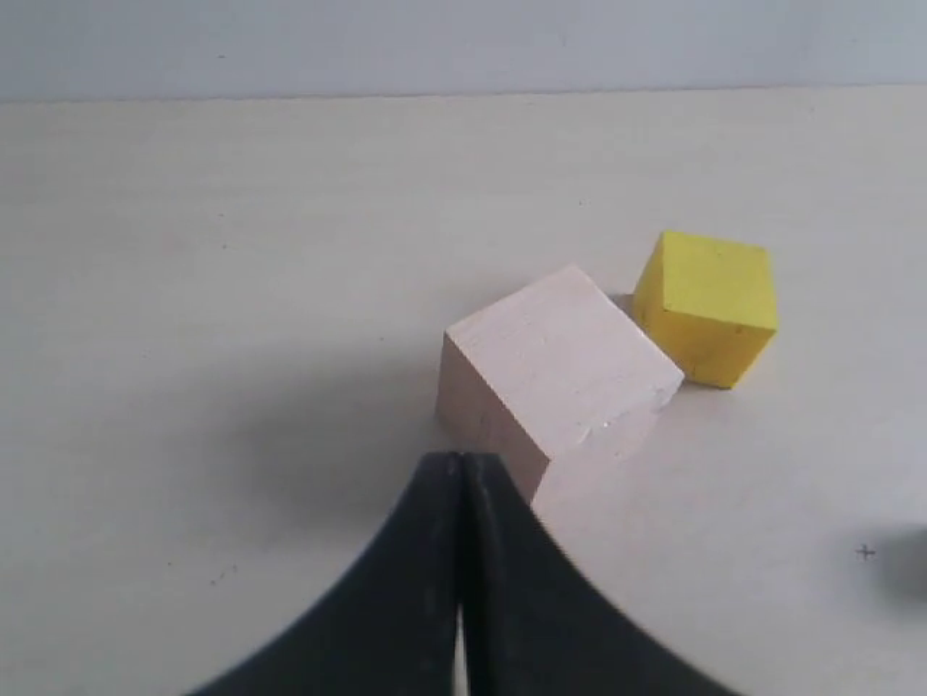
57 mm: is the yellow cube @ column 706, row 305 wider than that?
Yes
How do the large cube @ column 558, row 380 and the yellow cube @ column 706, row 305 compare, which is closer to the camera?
The large cube is nearer the lens.
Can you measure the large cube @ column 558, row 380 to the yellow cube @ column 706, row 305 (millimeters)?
My estimate is 112 mm.
